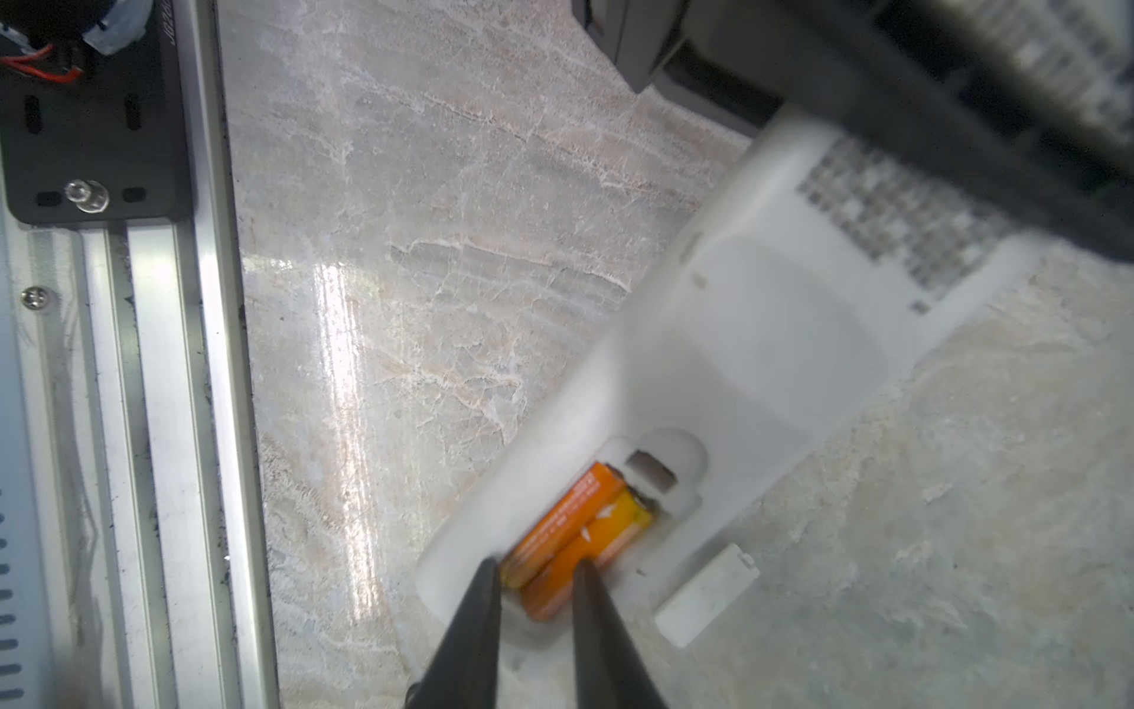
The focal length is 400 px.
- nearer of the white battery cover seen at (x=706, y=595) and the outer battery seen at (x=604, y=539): the outer battery
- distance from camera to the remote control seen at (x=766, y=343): 7.4 centimetres
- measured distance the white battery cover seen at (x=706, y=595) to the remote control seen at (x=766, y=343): 19.7 centimetres
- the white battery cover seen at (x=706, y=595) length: 6.2 centimetres
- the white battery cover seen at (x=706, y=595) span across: 2.6 centimetres
